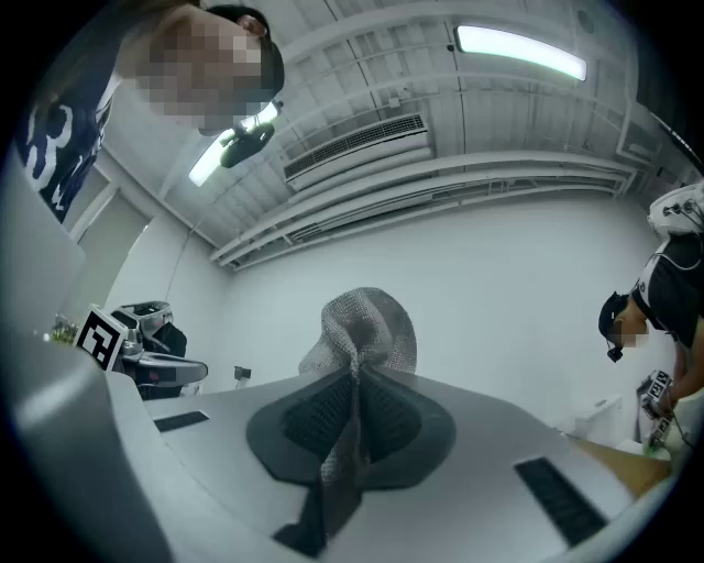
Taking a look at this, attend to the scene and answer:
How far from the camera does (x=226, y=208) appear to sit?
1877mm

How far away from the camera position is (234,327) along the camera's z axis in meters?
2.059

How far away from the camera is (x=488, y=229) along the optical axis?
1218mm

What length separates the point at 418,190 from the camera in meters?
1.348

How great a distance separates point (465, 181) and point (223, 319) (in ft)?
12.031

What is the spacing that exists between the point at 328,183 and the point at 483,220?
1.504 meters

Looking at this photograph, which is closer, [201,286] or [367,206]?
[367,206]

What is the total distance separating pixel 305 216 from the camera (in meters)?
1.732

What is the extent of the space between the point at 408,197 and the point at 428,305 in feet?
3.517

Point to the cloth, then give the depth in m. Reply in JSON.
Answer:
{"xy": [364, 328], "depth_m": 0.119}

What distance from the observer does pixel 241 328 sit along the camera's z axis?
197.2cm

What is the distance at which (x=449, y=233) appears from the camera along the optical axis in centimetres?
137.0

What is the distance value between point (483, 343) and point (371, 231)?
1463mm

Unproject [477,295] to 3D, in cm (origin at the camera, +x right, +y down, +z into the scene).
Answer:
(89.5, 10.2, 104.6)

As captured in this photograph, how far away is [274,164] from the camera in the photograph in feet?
4.805

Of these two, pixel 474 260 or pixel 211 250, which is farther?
pixel 211 250

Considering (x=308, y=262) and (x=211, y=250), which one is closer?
(x=308, y=262)

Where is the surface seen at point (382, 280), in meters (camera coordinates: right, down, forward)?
(0.240, -0.003, 1.436)
